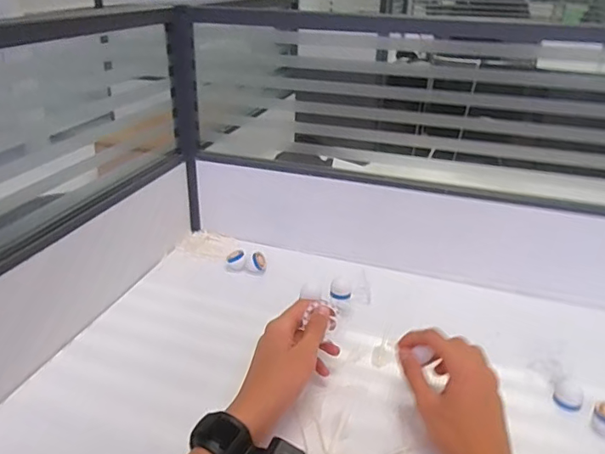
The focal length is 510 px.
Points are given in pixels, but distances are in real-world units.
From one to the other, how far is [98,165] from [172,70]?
0.19 meters

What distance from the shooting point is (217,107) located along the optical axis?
2.870 ft

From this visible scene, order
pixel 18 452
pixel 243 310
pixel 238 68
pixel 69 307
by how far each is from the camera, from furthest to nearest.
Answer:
pixel 238 68, pixel 243 310, pixel 69 307, pixel 18 452

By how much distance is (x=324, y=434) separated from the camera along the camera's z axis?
1.596 ft

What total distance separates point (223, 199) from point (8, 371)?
0.40 m

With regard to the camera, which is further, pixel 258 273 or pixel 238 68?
pixel 238 68

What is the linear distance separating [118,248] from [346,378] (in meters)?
0.33

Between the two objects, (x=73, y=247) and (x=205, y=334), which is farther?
(x=205, y=334)

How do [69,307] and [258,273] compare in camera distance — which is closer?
[69,307]

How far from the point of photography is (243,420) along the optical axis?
43.9 centimetres

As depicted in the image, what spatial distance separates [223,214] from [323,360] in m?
0.35

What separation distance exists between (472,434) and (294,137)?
64.2cm

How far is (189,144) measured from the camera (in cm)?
77.1

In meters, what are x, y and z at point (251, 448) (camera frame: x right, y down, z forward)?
(-0.042, 0.185, 0.427)

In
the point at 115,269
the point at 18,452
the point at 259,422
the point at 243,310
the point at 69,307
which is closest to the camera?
the point at 259,422

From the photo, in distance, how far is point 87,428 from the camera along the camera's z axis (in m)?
0.58

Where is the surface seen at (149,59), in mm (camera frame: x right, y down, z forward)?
(-207, -225, 673)

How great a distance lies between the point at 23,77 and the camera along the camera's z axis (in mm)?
501

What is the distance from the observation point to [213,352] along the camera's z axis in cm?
69.2

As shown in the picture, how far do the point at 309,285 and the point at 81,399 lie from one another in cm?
29.2

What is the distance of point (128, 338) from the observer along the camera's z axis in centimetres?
64.1

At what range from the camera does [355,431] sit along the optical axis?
1.613ft

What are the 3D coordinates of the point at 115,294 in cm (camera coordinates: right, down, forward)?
(-24.2, 8.7, 65.5)
